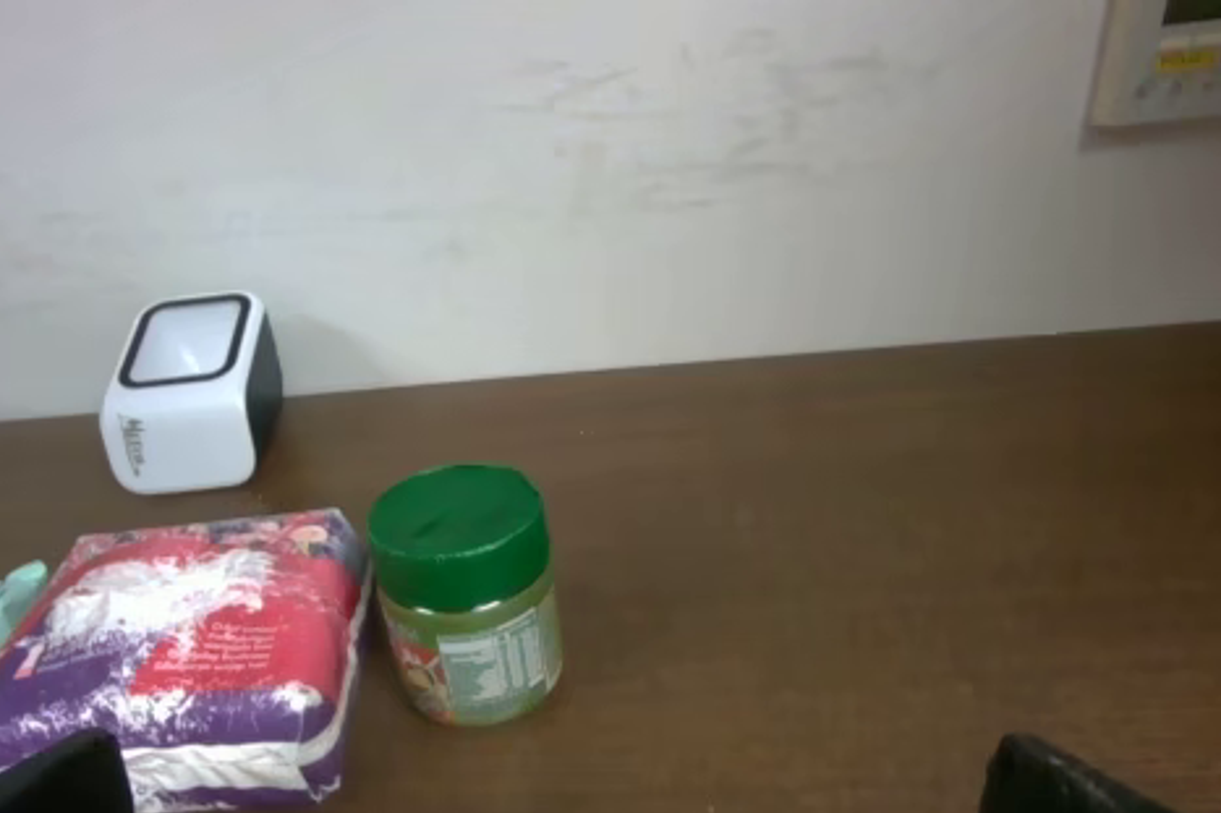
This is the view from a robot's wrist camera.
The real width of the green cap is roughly 6.4 cm.
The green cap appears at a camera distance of 30.5 cm.
